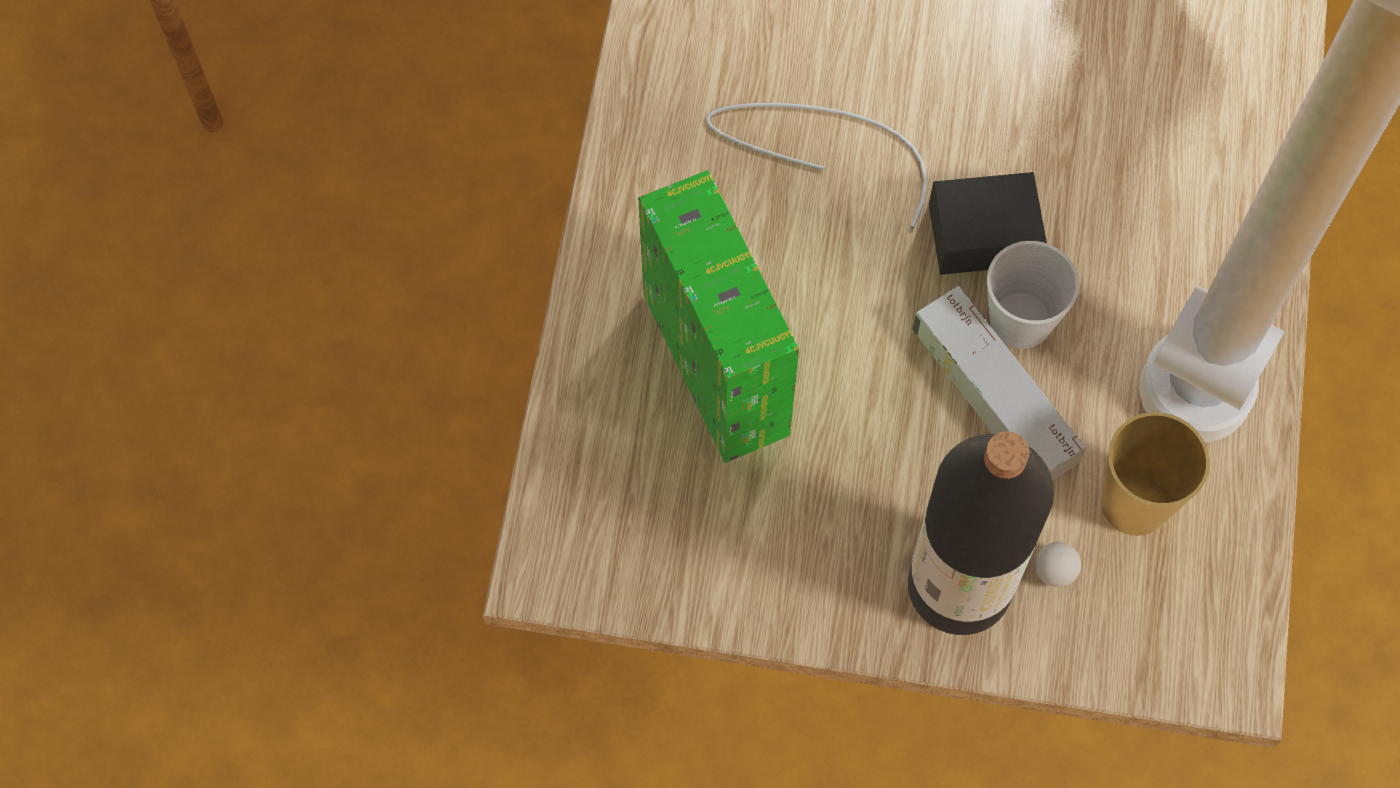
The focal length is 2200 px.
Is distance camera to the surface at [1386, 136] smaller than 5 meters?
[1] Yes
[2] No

1

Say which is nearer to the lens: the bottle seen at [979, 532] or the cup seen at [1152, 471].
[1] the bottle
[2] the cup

1

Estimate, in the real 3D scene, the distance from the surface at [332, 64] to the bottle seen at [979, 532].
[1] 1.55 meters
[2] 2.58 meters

1

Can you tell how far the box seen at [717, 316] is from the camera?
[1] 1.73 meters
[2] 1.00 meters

1

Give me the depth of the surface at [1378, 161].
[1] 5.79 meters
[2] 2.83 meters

2

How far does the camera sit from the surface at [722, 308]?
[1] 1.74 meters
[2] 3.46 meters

1

